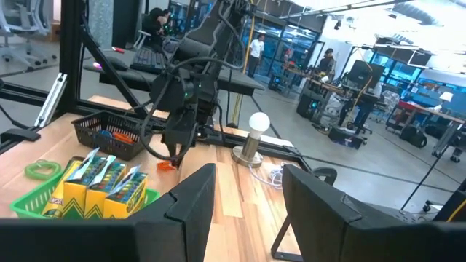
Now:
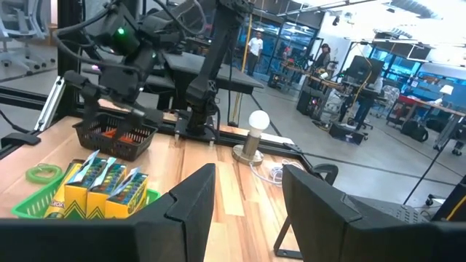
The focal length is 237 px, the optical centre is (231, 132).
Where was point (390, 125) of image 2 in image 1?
[389, 130]
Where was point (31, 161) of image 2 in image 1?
[30, 157]
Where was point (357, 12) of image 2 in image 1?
[359, 16]
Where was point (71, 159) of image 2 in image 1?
[71, 156]
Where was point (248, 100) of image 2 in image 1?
[249, 101]
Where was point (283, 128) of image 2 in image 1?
[283, 130]
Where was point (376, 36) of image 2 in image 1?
[378, 41]
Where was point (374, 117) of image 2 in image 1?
[374, 122]
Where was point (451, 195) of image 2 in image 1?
[448, 201]
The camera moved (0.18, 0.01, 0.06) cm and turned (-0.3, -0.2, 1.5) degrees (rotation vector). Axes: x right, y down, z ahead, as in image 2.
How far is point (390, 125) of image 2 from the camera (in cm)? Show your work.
Match in image 1: (389, 130)
Lens distortion: small
Without the rotation = (389, 130) rotated by (0.3, 0.2, -1.5) degrees = (390, 125)
Shift in x = 390 - 390 = 0 px, too small to triangulate
Depth: about 485.2 cm
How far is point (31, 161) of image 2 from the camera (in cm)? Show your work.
Match in image 1: (30, 157)
Lens distortion: small
Without the rotation = (30, 157) rotated by (0.3, 0.2, -1.5) degrees = (32, 161)
Shift in x = 32 - 31 = 1 px, too small to triangulate
Depth: about 45.4 cm
